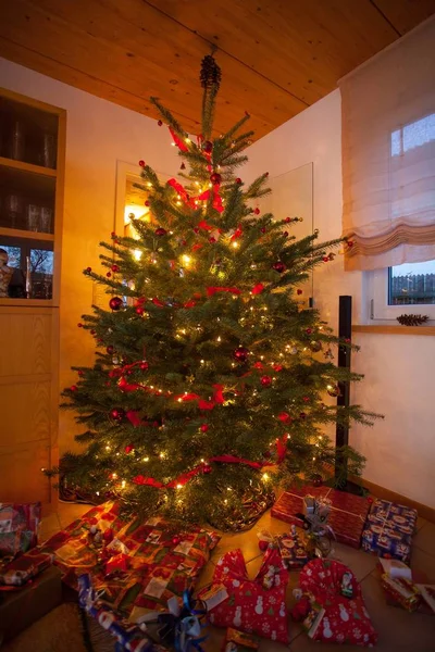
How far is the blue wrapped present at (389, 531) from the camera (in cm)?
132.1
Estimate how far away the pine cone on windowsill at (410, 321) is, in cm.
156.7
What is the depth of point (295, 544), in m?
1.255
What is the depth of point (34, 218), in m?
1.561
